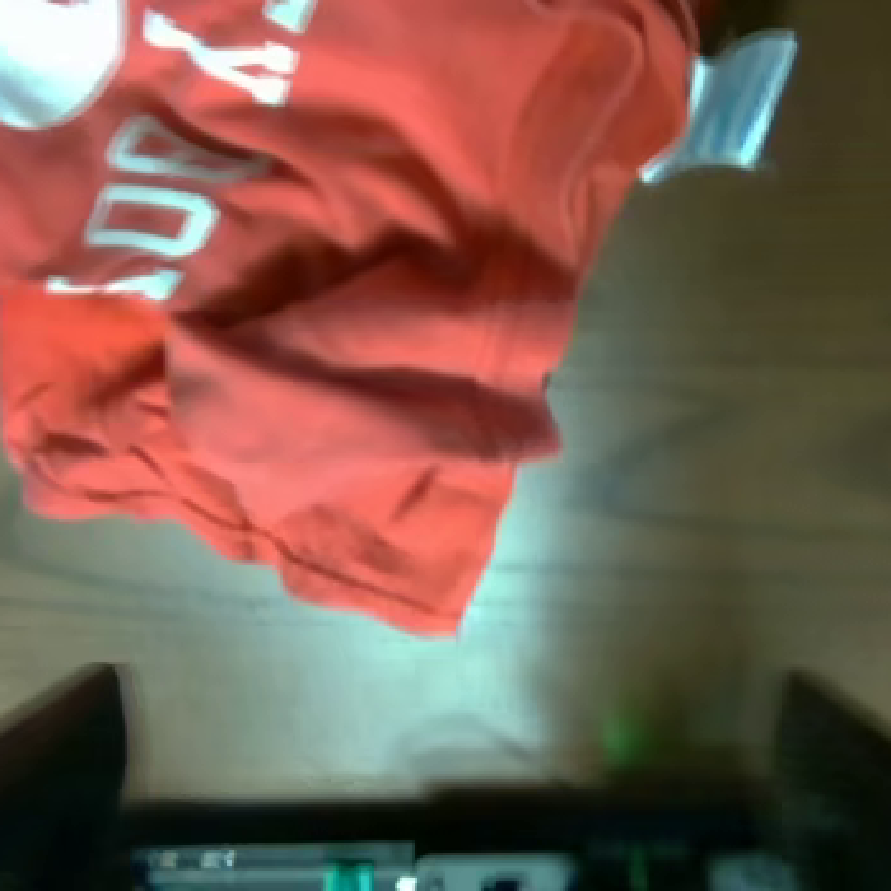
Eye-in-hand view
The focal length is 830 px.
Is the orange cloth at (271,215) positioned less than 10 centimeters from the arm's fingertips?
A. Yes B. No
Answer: B. No
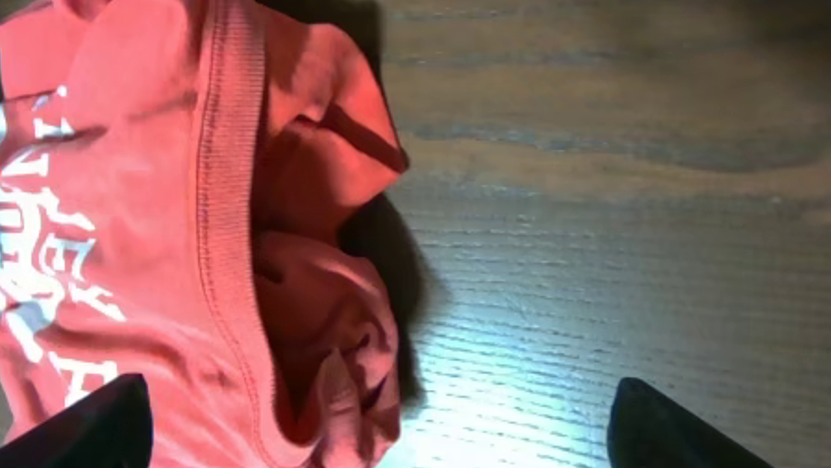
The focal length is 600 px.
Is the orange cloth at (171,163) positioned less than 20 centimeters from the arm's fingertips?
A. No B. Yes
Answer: B. Yes
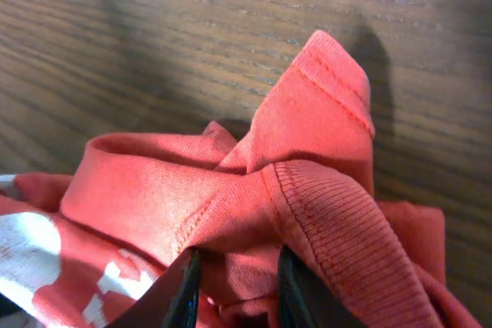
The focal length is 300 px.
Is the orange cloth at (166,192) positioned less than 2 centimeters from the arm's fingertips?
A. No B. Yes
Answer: A. No
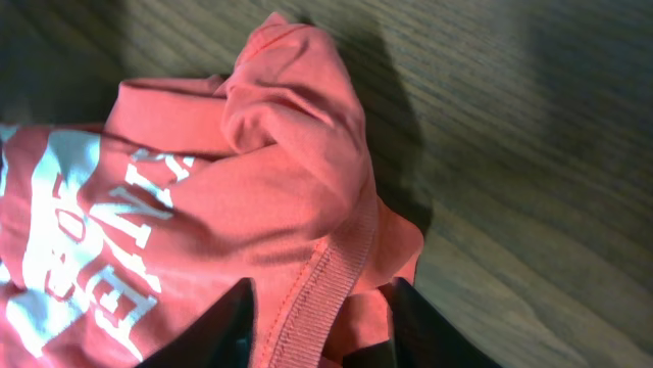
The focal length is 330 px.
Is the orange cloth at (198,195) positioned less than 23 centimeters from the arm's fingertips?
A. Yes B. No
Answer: A. Yes
